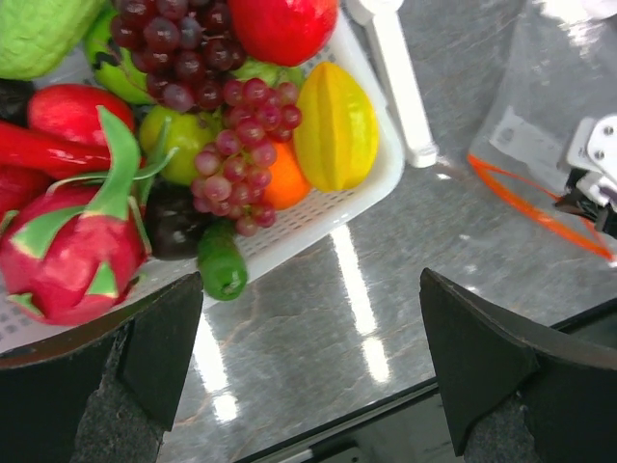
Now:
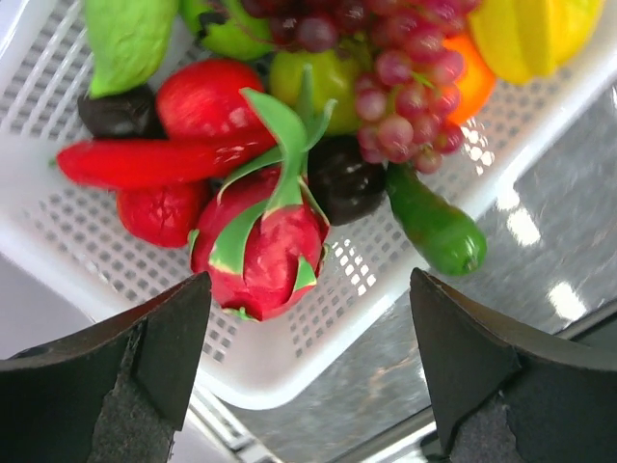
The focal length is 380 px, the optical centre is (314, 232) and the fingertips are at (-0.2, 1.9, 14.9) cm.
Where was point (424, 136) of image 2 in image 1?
[240, 199]
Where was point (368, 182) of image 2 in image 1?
[194, 228]
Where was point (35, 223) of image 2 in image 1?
out of view
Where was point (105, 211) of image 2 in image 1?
out of view
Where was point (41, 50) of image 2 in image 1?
out of view
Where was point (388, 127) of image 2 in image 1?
[211, 181]
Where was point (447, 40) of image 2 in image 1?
[275, 141]
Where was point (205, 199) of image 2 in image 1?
[41, 192]
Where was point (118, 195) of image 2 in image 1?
out of view
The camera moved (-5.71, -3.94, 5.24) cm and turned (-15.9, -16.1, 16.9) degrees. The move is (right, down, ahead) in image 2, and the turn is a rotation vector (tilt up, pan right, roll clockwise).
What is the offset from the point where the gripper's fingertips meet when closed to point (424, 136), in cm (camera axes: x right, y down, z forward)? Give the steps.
Same point in image 1: (240, 199)
Lens distortion: small
With the camera's turn undone = (240, 199) rotated by (15.9, 16.1, -16.9) degrees = (323, 98)
Disparity in x = 323 - 424 = -101 px
Pixels from centre = 323 - 314 = 9 px
Depth = (focal length * move right - pixels from centre * move ahead) / disparity = (380 * (-5.71) - 9 * 5.24) / (-101) = (-2169.8 - 47.16) / (-101) = -2216.96 / (-101) = 22.0 cm
Right of the camera = (x - centre x) * depth / focal length = (424 - 314) * 22.0 / 380 = 6.4 cm
Down from the camera = (y - centre y) * depth / focal length = (136 - 232) * 22.0 / 380 = -5.6 cm
Offset = (right, down, depth) - fingertips = (6.4, -5.6, 22.0) - (-0.2, 1.9, 14.9) = (6.6, -7.5, 7.1) cm
Between the fingers? no
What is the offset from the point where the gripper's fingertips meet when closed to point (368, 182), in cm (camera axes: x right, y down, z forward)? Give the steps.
Same point in image 1: (194, 228)
Lens distortion: small
With the camera's turn undone = (194, 228) rotated by (15.9, 16.1, -16.9) degrees = (290, 143)
Disparity in x = 290 - 368 = -78 px
Pixels from centre = 290 - 314 = -24 px
Depth = (focal length * move right - pixels from centre * move ahead) / disparity = (380 * (-5.71) - (-24) * 5.24) / (-78) = (-2169.8 - (-125.76)) / (-78) = -2044.04 / (-78) = 26.2 cm
Right of the camera = (x - centre x) * depth / focal length = (368 - 314) * 26.2 / 380 = 3.7 cm
Down from the camera = (y - centre y) * depth / focal length = (182 - 232) * 26.2 / 380 = -3.4 cm
Offset = (right, down, depth) - fingertips = (3.7, -3.4, 26.2) - (-0.2, 1.9, 14.9) = (3.9, -5.3, 11.3) cm
Between the fingers? no
